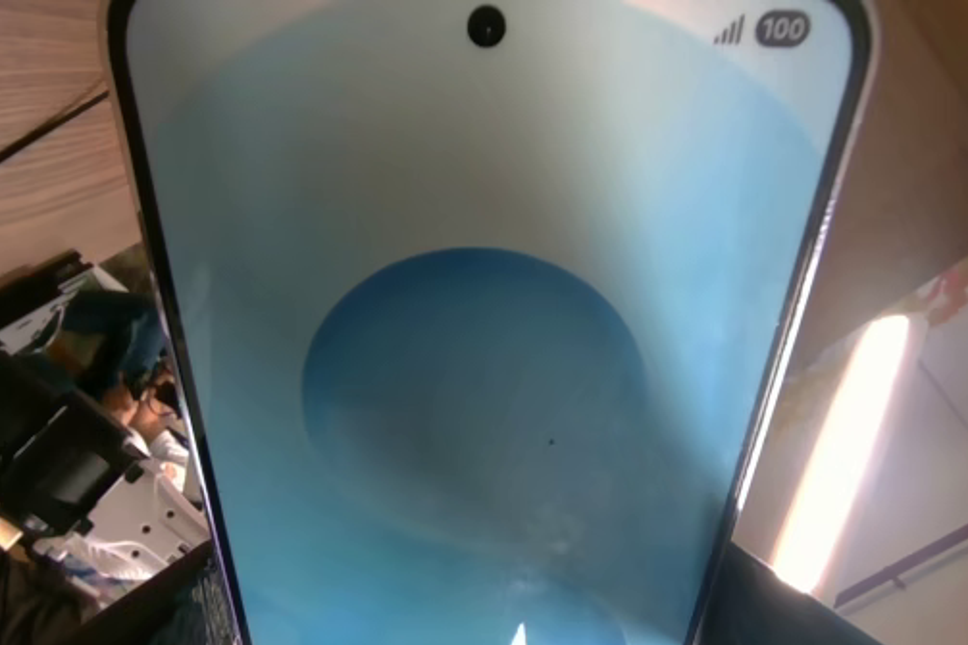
What is the full left/right, up/down, forward/back move of the jaws toward the phone near x=485, y=199?
Right by 0.3 centimetres, up by 5.7 centimetres, back by 0.5 centimetres.
